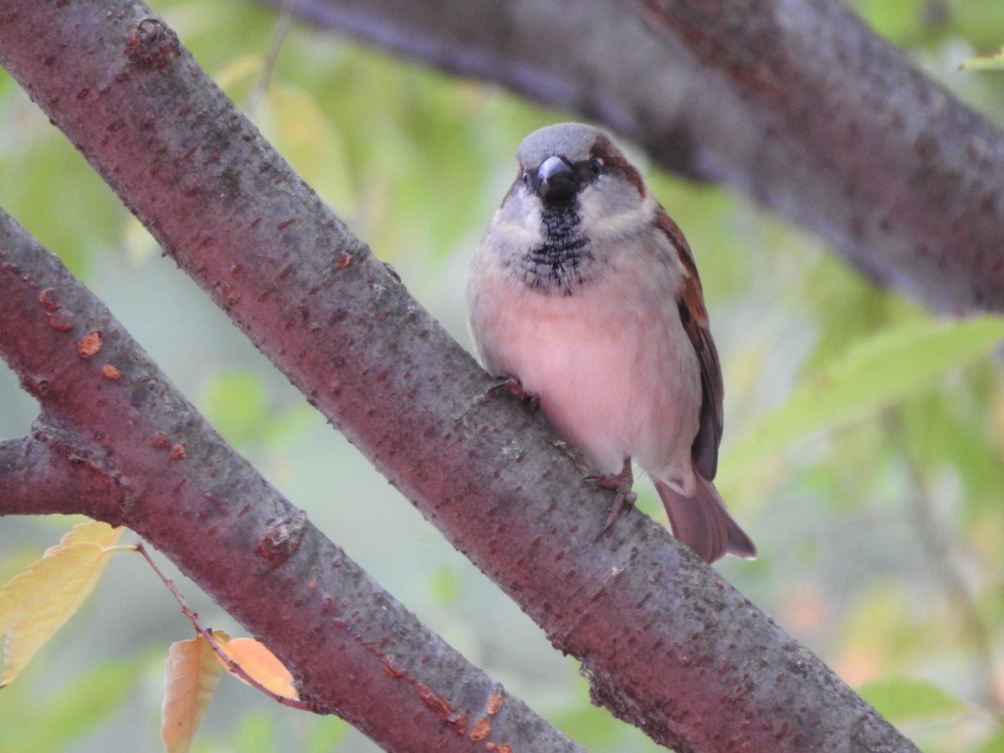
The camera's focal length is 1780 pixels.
Depth estimate for the thin twig seen at column 212, row 639, please. Round it. Answer in a sentence. Answer: The camera is 0.44 metres from the thin twig seen at column 212, row 639.
What is the true length of the thin twig seen at column 212, row 639, not its size in pixels? Round it. Tell me briefly. Answer: Approximately 0.06 metres.
